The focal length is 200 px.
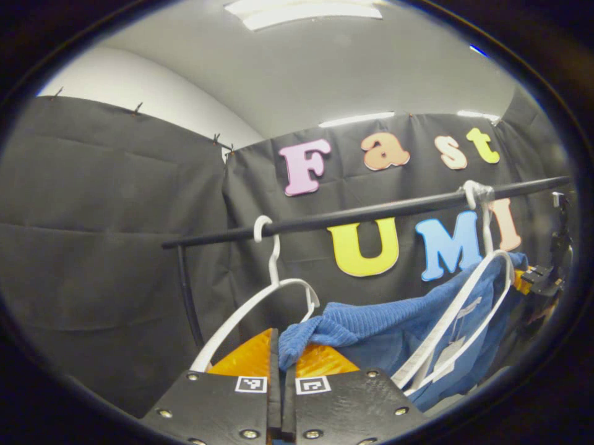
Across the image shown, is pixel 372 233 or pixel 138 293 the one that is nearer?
pixel 138 293

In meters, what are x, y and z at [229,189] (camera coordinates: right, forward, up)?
(-0.392, 1.089, 0.221)

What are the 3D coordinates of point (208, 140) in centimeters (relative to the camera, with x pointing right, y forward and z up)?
(-58.8, 114.5, 64.0)

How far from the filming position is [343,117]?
2.57 m

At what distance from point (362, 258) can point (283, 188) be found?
0.57 metres

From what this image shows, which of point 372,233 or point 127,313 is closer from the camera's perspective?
point 127,313

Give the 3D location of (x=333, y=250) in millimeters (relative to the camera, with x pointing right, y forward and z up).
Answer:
(162, 844, -139)

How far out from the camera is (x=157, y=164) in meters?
0.75

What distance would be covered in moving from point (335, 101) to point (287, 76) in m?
0.82

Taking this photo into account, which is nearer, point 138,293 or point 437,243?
point 138,293

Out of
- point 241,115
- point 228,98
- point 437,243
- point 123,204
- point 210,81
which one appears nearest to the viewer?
point 123,204

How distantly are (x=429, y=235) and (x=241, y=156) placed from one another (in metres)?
1.19

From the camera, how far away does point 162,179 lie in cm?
76.1

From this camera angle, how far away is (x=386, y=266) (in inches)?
29.14

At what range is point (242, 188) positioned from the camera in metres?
1.09

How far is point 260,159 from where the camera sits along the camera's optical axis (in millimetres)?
1143

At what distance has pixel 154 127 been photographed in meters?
0.76

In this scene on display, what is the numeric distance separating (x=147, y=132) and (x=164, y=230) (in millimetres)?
617

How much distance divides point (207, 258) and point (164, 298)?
319 mm

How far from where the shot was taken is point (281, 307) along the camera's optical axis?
0.77 metres

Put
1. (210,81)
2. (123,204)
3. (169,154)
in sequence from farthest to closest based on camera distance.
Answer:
(210,81) → (169,154) → (123,204)

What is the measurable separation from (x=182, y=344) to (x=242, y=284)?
18.26 inches

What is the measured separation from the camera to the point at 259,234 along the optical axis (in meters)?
0.23
